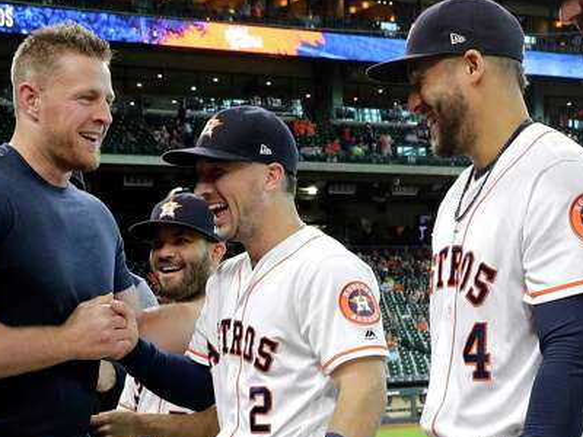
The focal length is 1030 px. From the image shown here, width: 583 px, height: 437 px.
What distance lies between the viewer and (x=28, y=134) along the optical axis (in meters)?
3.14

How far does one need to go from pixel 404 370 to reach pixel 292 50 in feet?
36.1

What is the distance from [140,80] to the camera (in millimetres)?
28494

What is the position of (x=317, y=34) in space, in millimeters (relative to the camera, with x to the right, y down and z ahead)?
(684, -4954, 27667)

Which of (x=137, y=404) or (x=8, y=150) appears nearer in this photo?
(x=8, y=150)

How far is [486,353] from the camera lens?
8.68 ft

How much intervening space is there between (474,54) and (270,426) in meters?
1.24

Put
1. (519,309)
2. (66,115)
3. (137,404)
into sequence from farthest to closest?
(137,404) > (66,115) > (519,309)

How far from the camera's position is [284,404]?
10.2ft

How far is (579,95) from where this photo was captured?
113 feet

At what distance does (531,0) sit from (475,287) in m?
32.8

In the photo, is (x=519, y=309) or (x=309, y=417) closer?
(x=519, y=309)

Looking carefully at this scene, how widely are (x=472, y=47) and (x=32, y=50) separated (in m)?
1.31

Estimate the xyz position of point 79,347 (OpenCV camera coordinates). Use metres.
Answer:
(-0.59, 0.36, 2.92)

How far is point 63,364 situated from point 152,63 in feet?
85.5

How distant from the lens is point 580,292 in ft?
7.88

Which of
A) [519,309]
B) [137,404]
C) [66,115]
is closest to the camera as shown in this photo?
[519,309]

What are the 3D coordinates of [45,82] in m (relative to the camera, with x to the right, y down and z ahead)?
(-0.73, -0.41, 3.11)

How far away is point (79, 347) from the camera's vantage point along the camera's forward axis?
292 centimetres

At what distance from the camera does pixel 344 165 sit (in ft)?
87.3

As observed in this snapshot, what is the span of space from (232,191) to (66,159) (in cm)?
54

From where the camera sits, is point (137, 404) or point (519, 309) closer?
point (519, 309)

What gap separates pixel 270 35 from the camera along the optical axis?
2709 cm
